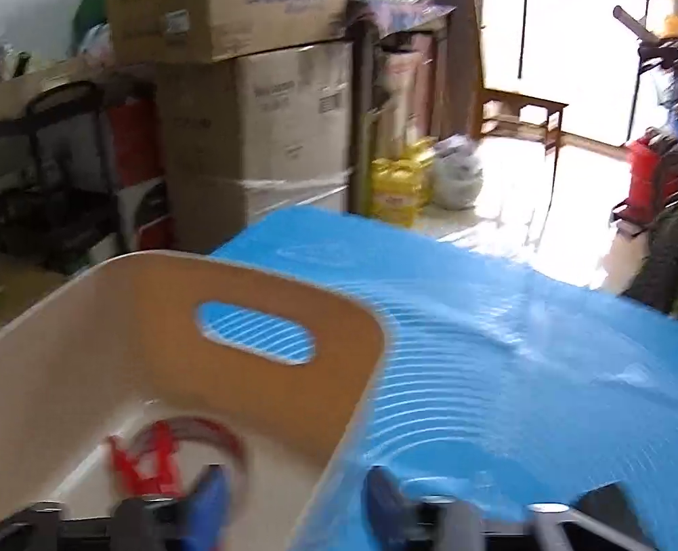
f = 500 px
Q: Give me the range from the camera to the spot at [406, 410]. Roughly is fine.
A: 36 cm.
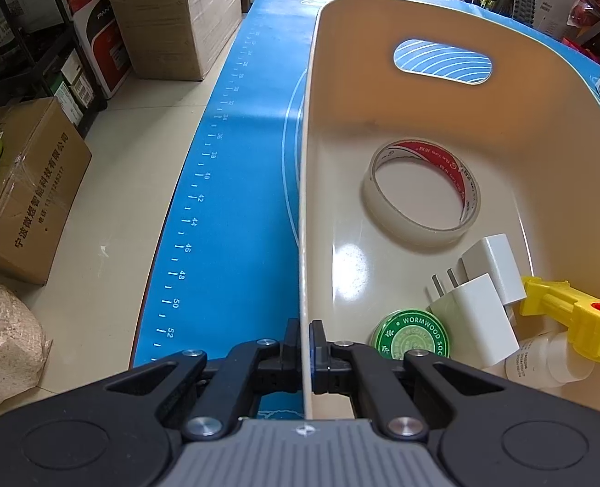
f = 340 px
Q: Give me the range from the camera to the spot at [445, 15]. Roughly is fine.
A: 18 cm.
